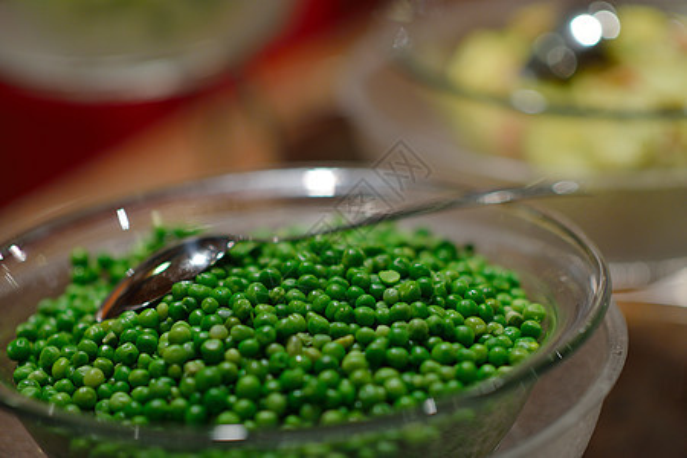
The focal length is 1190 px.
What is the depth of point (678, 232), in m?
0.602
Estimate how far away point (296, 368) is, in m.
0.392
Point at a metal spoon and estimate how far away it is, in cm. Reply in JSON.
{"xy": [216, 246], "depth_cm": 46.5}
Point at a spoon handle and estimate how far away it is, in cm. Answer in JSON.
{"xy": [458, 202], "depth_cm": 47.7}
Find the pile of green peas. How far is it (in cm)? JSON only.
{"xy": [281, 335], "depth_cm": 40.7}
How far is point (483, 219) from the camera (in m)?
0.501
